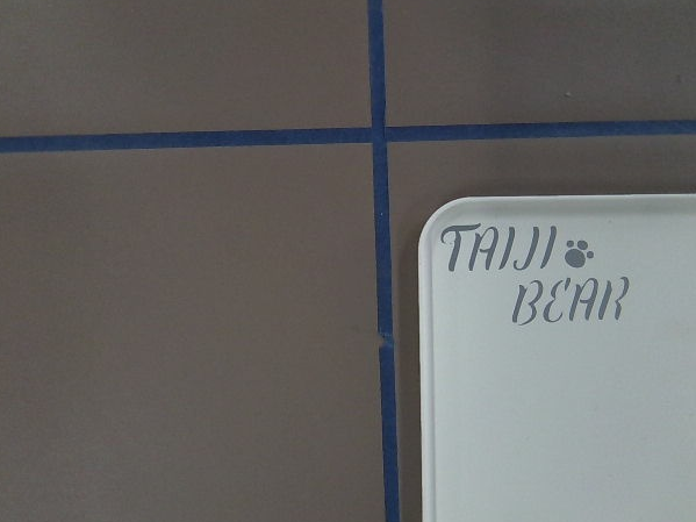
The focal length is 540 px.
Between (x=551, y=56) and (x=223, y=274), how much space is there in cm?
26.1

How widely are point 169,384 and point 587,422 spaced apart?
28.4cm

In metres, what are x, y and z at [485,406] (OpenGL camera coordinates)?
(0.093, -0.098, -0.364)

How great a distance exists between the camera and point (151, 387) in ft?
1.165

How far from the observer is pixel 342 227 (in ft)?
1.176

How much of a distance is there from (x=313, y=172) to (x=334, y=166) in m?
0.014

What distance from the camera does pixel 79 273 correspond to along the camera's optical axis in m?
0.350

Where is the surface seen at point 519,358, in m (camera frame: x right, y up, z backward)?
(0.116, -0.066, -0.365)

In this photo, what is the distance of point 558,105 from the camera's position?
363 millimetres

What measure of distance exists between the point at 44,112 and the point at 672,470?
48.5 centimetres

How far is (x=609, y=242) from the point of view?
366mm

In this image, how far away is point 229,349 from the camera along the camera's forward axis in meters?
0.357

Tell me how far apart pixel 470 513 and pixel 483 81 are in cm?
29.0

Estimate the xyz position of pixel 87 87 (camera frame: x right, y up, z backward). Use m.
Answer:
(-0.166, 0.111, -0.346)

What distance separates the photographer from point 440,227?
35.8cm

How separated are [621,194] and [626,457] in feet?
0.592

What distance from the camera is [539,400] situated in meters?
0.366

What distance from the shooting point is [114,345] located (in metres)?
0.353
